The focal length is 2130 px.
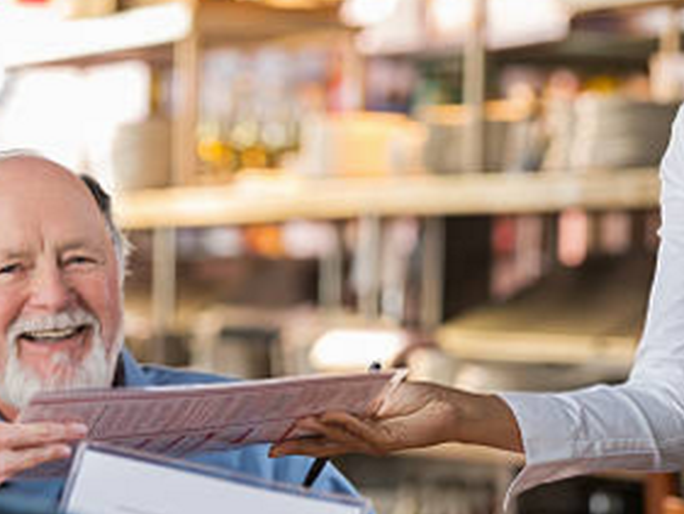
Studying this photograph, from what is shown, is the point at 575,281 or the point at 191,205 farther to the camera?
the point at 191,205

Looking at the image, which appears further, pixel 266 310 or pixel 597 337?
pixel 266 310

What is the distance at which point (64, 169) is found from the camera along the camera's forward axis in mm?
2530

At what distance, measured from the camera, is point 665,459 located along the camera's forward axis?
2.28 meters

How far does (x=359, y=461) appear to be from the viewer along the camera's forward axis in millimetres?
6365

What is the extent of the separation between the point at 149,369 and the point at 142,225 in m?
4.75

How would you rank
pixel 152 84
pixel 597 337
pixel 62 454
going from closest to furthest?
pixel 62 454 < pixel 597 337 < pixel 152 84

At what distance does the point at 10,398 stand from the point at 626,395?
730 mm

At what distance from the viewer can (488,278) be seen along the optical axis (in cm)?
638

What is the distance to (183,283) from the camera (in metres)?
7.70

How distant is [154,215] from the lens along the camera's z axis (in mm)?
7192

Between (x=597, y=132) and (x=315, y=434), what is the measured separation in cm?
321

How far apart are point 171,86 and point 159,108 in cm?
10

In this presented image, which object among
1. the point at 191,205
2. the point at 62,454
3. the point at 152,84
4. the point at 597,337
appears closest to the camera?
the point at 62,454

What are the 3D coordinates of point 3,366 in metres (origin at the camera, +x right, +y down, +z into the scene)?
(-0.39, 0.13, 2.51)

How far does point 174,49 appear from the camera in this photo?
754cm

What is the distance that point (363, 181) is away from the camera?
614 centimetres

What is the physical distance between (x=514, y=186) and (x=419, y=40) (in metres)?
1.14

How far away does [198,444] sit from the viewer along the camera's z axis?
6.30 feet

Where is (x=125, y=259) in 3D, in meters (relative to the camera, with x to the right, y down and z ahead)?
(-0.27, 0.00, 2.65)

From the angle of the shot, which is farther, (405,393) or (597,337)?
(597,337)

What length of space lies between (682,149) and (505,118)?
138 inches

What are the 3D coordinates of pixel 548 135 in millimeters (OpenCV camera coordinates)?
(538, -317, 5507)
